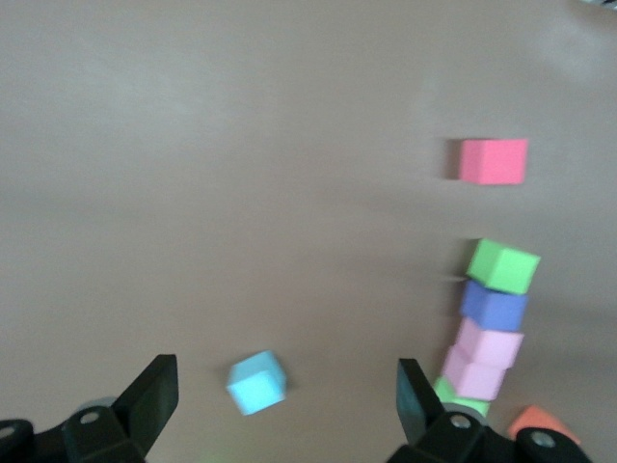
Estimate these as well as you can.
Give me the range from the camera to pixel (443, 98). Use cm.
53.8 centimeters
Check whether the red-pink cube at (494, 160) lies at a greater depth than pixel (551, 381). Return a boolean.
false
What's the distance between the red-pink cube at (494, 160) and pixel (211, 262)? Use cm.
43.1 centimeters
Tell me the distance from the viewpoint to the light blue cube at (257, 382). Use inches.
21.9 inches
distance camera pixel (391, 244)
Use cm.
58.4 centimeters
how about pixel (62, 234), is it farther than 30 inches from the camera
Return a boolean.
false
